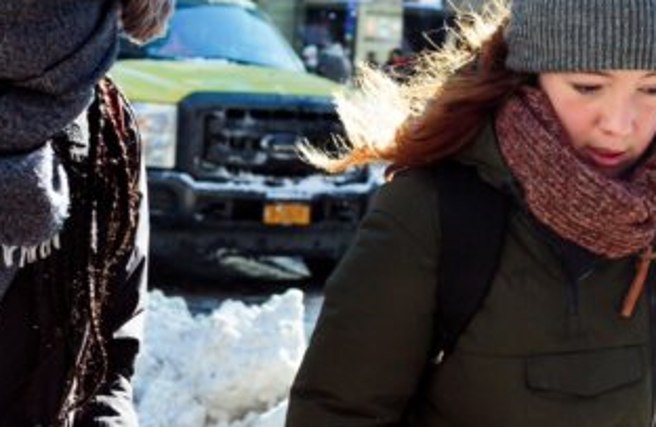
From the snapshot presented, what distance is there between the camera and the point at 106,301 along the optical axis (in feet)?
8.08

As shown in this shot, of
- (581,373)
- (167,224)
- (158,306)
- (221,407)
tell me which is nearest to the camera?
(581,373)

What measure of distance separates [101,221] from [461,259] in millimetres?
551

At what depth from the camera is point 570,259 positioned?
2.53 m

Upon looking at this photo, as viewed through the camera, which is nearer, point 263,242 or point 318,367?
point 318,367

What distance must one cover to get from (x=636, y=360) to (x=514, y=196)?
12.3 inches

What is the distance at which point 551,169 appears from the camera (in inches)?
99.8

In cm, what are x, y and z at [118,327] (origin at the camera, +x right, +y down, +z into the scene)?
(-33, 18, 253)

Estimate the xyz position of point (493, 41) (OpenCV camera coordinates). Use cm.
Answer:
(28, -29, 280)

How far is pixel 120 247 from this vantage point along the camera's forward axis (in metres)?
2.48

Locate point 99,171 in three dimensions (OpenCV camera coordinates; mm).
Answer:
(-348, -64, 2454)

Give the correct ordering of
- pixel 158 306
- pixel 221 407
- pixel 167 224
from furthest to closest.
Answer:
pixel 167 224, pixel 158 306, pixel 221 407

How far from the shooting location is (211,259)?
1399 centimetres

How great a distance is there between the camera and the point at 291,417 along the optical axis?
8.57ft

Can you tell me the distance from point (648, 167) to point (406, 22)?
1602 inches

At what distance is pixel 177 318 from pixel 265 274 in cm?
484

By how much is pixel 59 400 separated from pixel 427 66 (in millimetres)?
1075

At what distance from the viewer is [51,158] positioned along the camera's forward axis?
91.0 inches

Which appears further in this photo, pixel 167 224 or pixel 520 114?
pixel 167 224

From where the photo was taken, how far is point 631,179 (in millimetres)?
2626

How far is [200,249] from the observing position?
11807 mm

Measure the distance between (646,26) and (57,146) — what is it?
3.14ft

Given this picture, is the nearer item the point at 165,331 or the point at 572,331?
the point at 572,331
